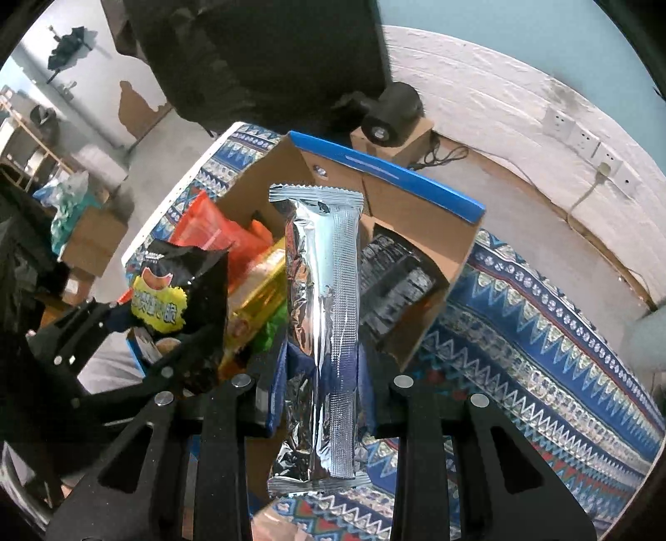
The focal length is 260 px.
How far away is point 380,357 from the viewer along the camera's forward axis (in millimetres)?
88

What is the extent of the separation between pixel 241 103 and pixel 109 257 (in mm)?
1220

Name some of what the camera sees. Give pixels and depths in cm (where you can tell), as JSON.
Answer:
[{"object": "blue patterned cloth", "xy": [541, 333]}, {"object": "long silver foil packet", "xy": [325, 300], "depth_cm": 9.4}, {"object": "small carton", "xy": [409, 142], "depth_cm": 67.5}, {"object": "noodle bag", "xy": [175, 300], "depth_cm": 13.2}]

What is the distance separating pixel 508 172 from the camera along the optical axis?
2.129 ft

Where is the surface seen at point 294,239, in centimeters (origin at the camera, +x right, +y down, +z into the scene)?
(-1.1, -1.2, 10.1)

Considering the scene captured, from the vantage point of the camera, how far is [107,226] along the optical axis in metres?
1.004

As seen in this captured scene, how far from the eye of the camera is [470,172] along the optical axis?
699mm

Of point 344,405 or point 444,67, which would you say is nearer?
point 344,405

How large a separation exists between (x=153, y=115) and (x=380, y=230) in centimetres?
248.0

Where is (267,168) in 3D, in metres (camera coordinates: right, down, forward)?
(-0.062, -0.114, 0.272)

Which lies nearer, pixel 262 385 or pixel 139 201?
pixel 262 385

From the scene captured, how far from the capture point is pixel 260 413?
0.065 meters

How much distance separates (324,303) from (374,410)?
4.3cm

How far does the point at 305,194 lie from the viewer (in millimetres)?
100

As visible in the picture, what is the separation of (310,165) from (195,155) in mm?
1241

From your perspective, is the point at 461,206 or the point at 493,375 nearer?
the point at 461,206

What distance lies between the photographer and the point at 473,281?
24.5 cm

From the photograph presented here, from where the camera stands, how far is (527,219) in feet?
1.946
